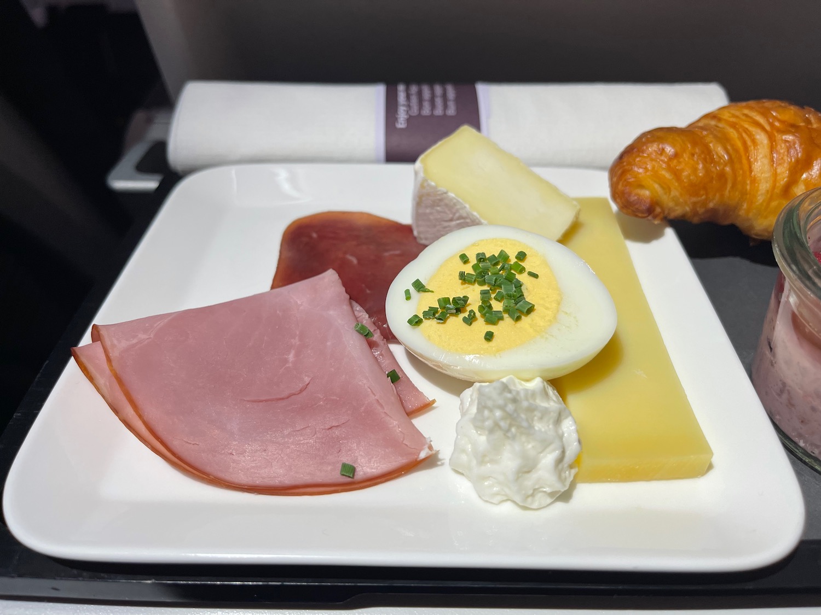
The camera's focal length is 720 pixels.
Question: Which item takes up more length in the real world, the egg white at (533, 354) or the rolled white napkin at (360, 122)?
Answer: The bigger one is the rolled white napkin.

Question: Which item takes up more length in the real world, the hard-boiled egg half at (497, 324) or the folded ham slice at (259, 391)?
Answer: The bigger one is the folded ham slice.

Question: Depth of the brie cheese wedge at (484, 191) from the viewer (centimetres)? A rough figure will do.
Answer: 21 cm from the camera.

